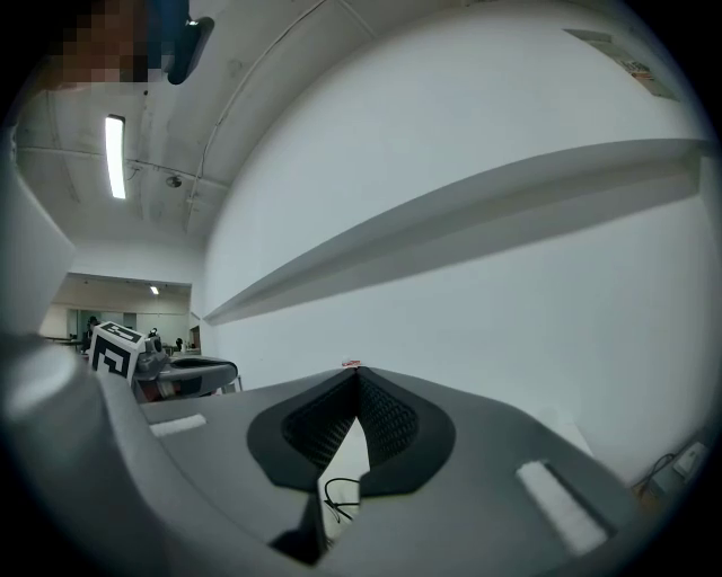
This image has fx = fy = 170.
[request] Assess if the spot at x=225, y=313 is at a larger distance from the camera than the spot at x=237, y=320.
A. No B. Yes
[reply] B
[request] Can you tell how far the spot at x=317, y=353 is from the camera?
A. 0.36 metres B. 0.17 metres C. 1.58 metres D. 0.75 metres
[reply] D
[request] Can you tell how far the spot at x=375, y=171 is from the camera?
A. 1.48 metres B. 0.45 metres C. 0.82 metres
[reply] B
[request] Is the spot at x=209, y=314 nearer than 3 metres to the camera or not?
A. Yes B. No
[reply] A
